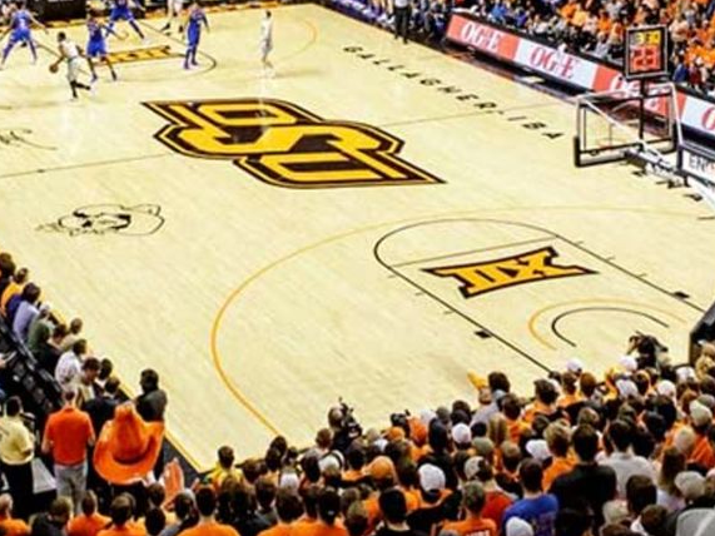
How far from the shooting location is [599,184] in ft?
85.3

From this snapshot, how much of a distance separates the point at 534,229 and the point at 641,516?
50.5ft

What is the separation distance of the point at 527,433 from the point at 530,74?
2109 cm

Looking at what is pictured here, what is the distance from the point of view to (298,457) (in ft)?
44.7

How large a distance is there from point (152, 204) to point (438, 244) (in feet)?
14.6

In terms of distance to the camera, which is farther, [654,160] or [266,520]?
[654,160]

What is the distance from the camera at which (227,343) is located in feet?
65.2

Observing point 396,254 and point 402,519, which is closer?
point 402,519

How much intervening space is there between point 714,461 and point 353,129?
60.8 feet

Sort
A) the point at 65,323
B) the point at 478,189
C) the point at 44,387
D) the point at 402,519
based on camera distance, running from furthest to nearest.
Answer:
1. the point at 478,189
2. the point at 65,323
3. the point at 44,387
4. the point at 402,519

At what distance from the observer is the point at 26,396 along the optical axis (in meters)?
16.4

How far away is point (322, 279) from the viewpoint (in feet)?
72.1

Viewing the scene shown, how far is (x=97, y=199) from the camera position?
2535cm

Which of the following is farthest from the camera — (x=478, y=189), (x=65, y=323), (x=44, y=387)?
(x=478, y=189)

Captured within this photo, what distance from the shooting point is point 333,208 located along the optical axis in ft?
81.8

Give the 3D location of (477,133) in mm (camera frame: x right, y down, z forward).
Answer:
(1978, -2216, 29066)

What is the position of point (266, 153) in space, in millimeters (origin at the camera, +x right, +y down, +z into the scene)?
(-1455, -1823, 28019)

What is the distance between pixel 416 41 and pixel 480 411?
2318cm

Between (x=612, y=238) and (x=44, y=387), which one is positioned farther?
(x=612, y=238)

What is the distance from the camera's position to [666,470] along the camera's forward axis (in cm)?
1005

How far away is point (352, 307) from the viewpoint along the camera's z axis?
68.8 feet

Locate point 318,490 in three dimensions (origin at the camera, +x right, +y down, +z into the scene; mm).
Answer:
(-224, 1278, 10151)

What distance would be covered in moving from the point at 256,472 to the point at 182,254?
11137mm
